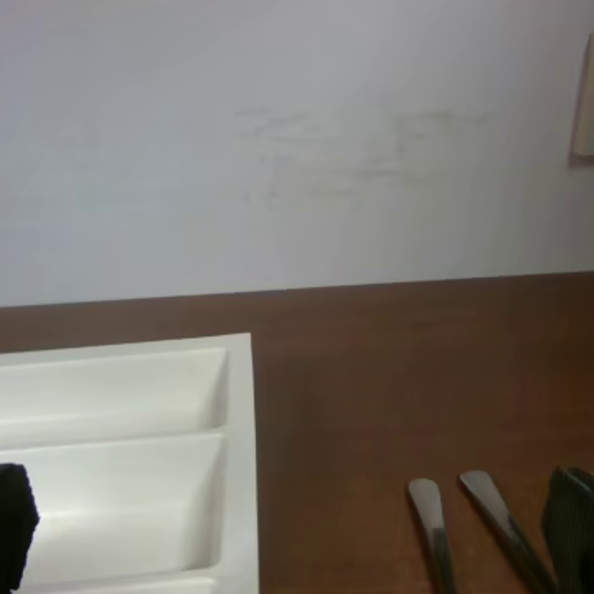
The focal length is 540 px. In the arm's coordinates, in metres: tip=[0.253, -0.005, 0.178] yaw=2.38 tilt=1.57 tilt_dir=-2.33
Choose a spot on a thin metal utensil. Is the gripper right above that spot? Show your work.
Thin metal utensil: pixel (424, 492)
Going straight down, the gripper lands: below the picture
Gap right in the picture ≈ 0.079 m
Gap up in the picture ≈ 0.187 m
Picture right, in the arm's axes = (cos(yaw), sin(yaw)) = (cos(2.38), sin(2.38)) = (-0.724, 0.690)
Picture up, in the arm's axes = (-sin(yaw), cos(yaw)) = (-0.690, -0.724)
Move = gap right * picture right + gap up * picture up = 0.079 * (-0.724, 0.690) + 0.187 * (-0.690, -0.724) = (-0.186, -0.081) m
Target = tip + move = (0.253, -0.005) + (-0.186, -0.081) = (0.067, -0.086) m
Length of the move = sqrt((-0.186)^2 + (-0.081)^2) = 0.203 m
Lined up (within 0.02 m)? 0.203 >= 0.02, so no
